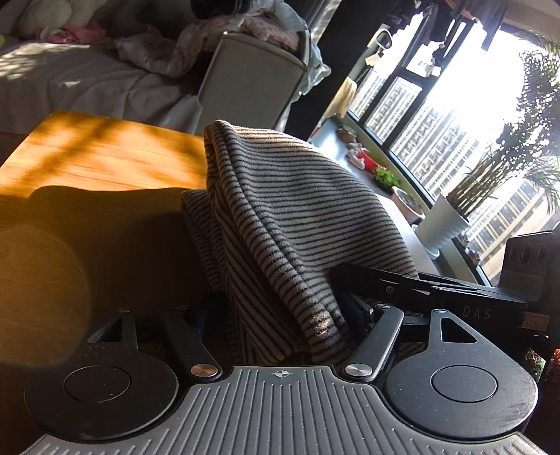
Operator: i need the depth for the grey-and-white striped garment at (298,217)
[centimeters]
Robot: About 14.0 centimeters from the camera.
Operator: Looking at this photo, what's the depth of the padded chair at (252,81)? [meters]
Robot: Maybe 0.591 meters.
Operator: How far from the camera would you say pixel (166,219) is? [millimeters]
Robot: Depth: 197 millimeters.
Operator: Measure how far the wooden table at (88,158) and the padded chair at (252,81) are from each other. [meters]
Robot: Close to 0.517 meters.
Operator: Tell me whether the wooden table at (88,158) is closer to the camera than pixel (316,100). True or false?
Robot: True.
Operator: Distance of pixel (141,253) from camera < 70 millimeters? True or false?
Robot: False.
